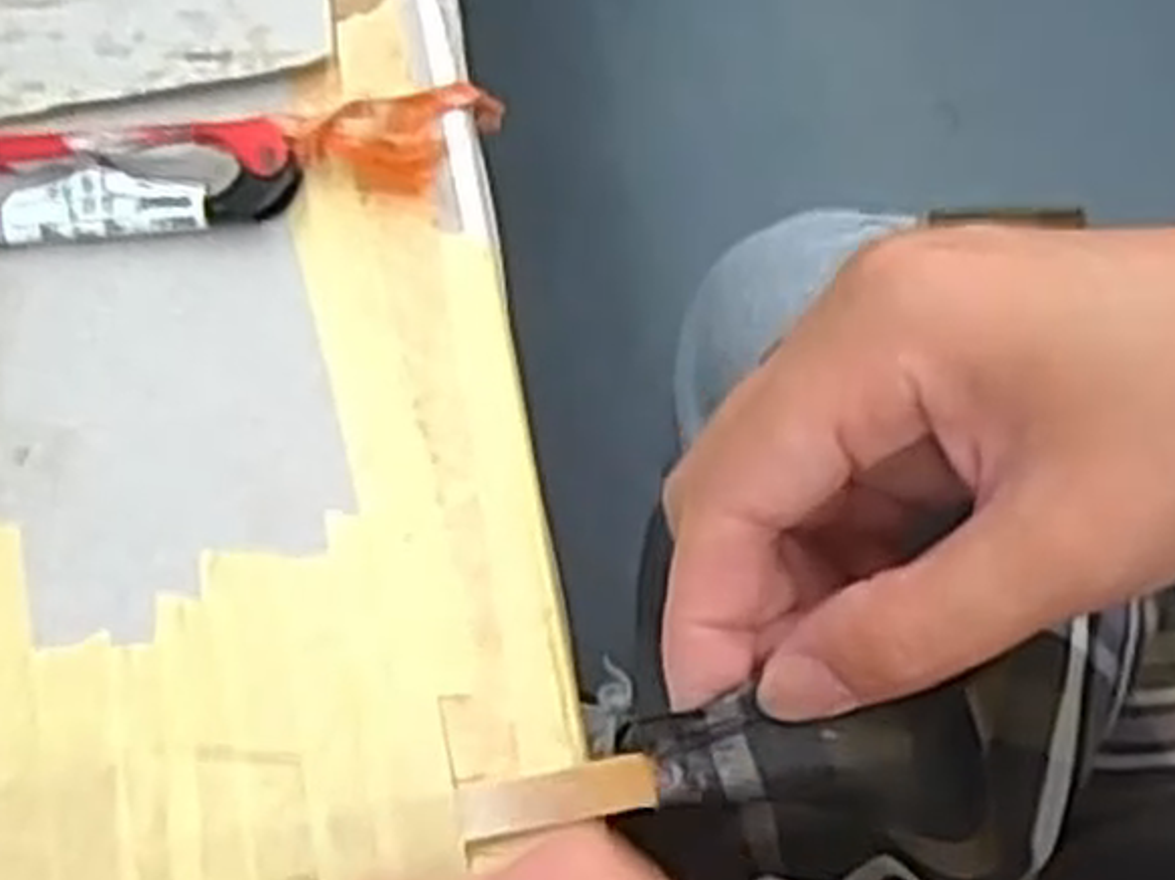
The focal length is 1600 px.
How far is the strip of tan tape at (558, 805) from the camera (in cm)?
27.2
